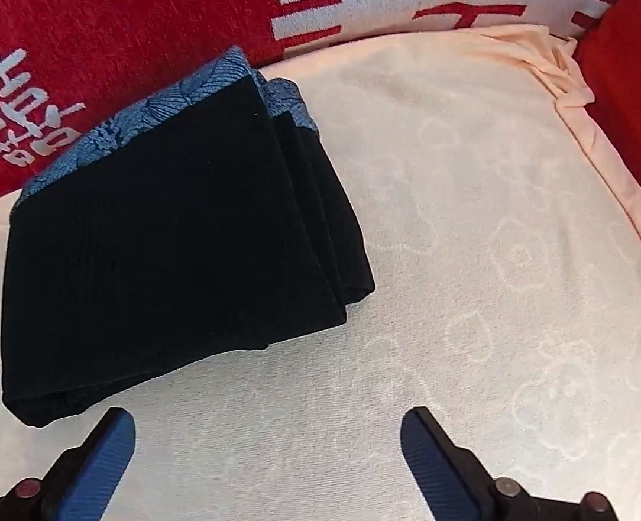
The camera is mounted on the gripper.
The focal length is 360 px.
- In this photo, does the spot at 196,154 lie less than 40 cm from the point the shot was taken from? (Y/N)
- Y
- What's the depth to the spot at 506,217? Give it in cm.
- About 23.0 cm
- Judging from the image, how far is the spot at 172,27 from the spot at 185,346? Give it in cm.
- About 23.5 cm
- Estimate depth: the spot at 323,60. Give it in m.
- About 0.286 m
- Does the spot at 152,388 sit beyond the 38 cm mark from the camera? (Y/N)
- N
